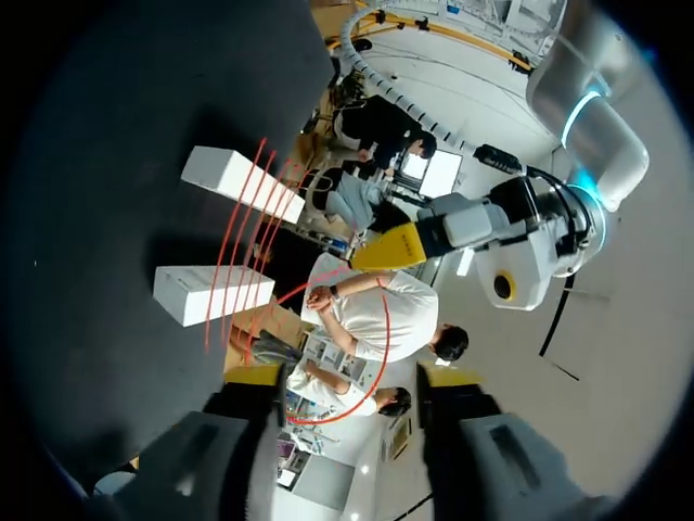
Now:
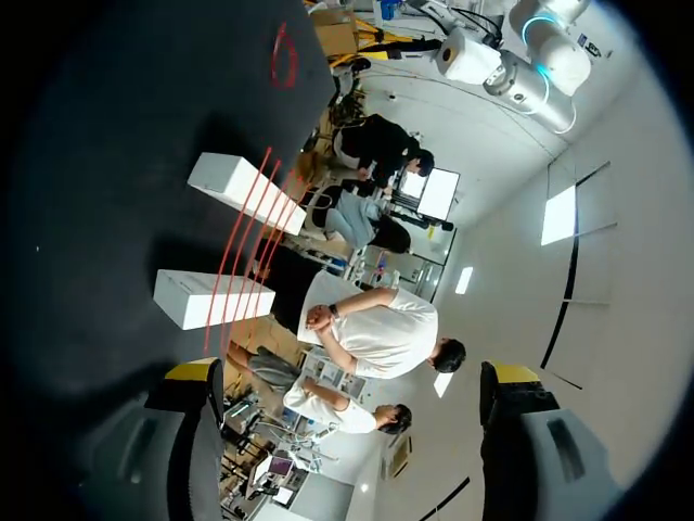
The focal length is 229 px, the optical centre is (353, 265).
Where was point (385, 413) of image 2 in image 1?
[385, 394]
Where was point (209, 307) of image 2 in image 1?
[208, 302]
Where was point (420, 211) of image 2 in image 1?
[422, 192]
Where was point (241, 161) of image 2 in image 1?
[234, 154]
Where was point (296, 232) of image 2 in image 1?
[295, 219]
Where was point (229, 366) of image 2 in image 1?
[231, 351]
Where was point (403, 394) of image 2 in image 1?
[404, 376]
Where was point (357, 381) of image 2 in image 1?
[358, 362]
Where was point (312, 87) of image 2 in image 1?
[310, 71]
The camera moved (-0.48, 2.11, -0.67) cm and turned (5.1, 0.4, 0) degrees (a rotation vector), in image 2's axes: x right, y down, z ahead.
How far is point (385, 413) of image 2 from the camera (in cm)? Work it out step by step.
Same point in image 1: (385, 394)
Lens distortion: too large to triangulate
Depth by eye ≈ 139.1 cm
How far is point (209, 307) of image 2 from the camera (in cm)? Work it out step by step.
Same point in image 1: (208, 302)
Lens distortion: too large to triangulate
Depth by eye ≈ 32.6 cm
